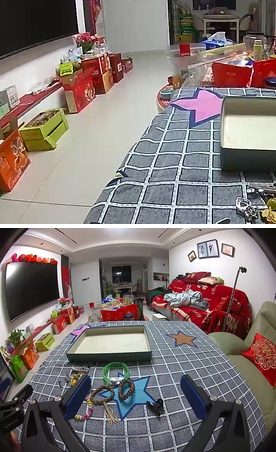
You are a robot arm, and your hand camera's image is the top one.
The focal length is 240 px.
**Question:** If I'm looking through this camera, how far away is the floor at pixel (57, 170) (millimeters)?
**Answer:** 1473

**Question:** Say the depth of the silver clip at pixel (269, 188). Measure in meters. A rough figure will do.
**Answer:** 0.25

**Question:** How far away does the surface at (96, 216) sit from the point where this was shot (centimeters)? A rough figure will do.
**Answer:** 28

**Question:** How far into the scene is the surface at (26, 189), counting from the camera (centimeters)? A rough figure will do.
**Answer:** 134

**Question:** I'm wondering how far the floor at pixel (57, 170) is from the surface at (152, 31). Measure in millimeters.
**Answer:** 4090

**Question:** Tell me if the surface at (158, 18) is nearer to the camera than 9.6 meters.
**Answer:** yes

